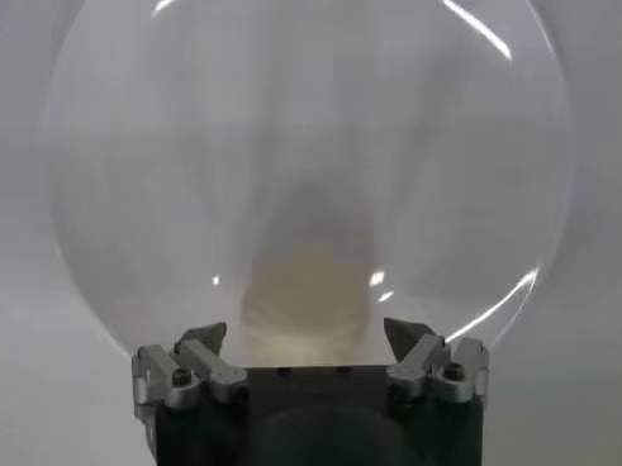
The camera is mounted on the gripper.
camera to the surface at (276, 144) distance pls
Use centimetres.
=> 27.1
What's the distance from my viewpoint to the surface at (456, 200) in centimetres?
=> 27.8
Please tell me the depth of the surface at (195, 99) as seen from the camera. Use centimetres.
=> 26.4
60 cm: is the surface at (34, 331) farther than that from the camera? True or false?
=> false
What's the z-distance of the surface at (459, 385) from the camera in centimetres?
=> 15.4
